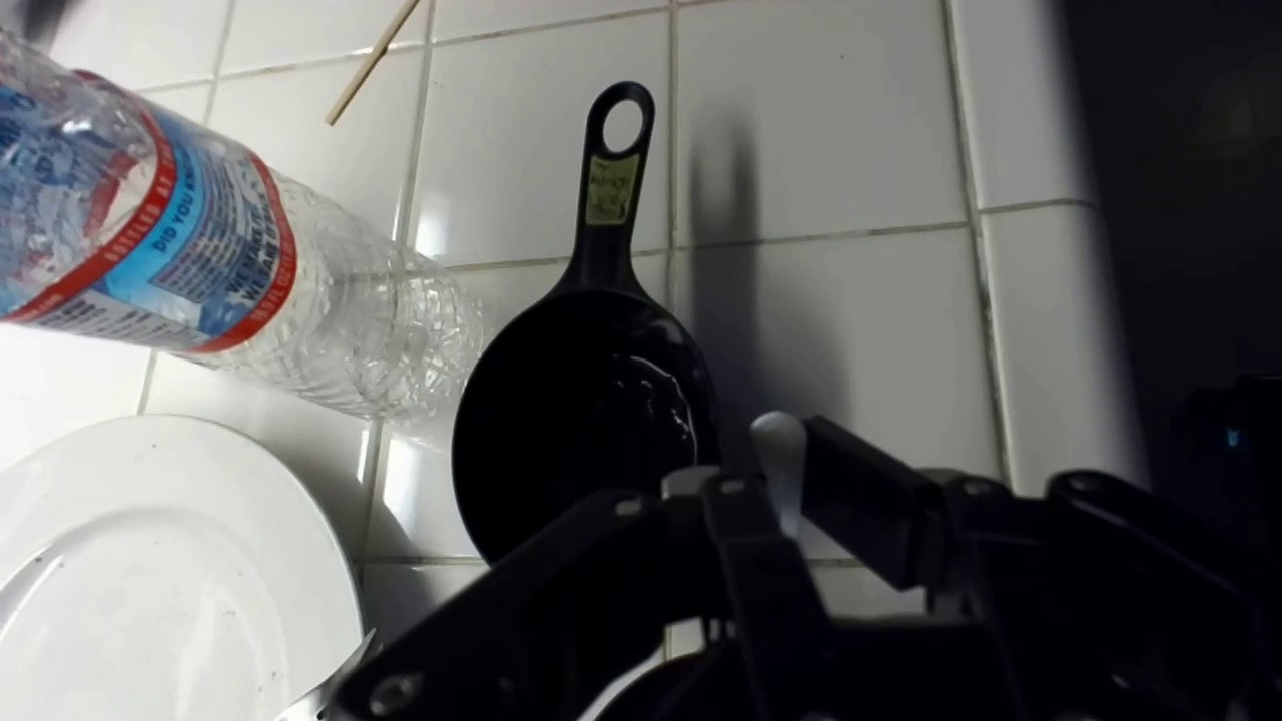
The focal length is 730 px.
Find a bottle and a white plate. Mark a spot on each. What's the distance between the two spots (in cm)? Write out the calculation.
Bottle: at (175, 251), depth ~ 15.3 cm
White plate: at (180, 612), depth ~ 26.5 cm
Offset in the image plane ~ 13.3 cm
Depth offset = 26.5 - 15.3 = 11.2 cm
Distance = sqrt(offset in the image plane**2 + depth offset**2) = sqrt(13.3**2 + 11.2**2) = 17.4 cm
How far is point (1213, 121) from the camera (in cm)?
115.3
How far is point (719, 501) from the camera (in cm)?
11.5
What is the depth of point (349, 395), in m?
0.232
